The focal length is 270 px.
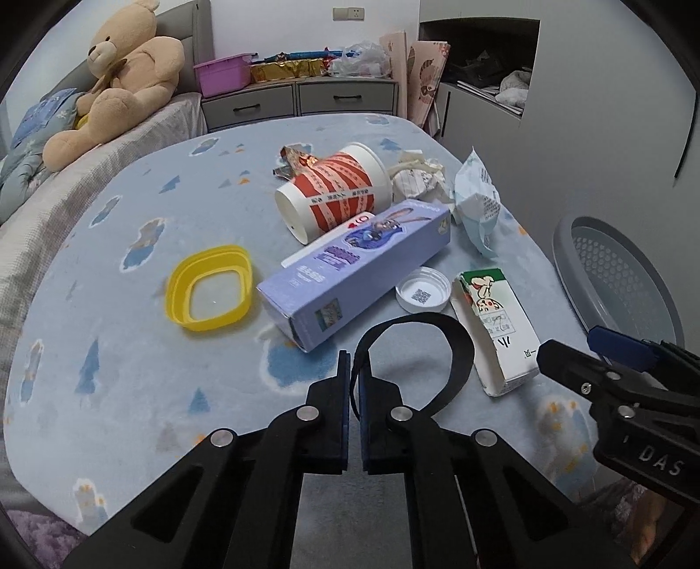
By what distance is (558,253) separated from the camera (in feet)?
0.70

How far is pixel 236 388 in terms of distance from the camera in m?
0.15

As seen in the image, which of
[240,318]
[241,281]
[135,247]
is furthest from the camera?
[135,247]

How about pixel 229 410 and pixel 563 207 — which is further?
pixel 563 207

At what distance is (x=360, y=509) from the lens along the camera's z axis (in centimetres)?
10.3

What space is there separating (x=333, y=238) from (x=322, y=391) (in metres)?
0.12

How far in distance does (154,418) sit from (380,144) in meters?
0.44

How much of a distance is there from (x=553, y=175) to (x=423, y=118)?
84.5cm

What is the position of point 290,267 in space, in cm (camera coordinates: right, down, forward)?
(-3.8, -1.1, 16.9)

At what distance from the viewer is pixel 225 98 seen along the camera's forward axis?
3.046 feet

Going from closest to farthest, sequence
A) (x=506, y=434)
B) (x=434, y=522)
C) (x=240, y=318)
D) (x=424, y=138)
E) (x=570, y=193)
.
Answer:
(x=434, y=522) → (x=506, y=434) → (x=240, y=318) → (x=424, y=138) → (x=570, y=193)

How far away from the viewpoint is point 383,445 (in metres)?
0.07

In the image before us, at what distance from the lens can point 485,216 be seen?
0.19m

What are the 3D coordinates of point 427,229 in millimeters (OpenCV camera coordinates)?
(56, -40, 186)

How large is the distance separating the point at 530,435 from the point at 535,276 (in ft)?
0.49

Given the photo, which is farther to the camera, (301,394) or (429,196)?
(429,196)

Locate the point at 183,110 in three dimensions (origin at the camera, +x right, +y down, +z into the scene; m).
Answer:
(-0.677, -0.727, 0.778)

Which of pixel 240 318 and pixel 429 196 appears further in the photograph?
pixel 429 196

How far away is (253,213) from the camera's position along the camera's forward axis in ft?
0.86

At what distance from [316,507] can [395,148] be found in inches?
17.24

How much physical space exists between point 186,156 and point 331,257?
1.445ft

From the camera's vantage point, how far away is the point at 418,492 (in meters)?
0.04

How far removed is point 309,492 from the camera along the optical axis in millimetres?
109
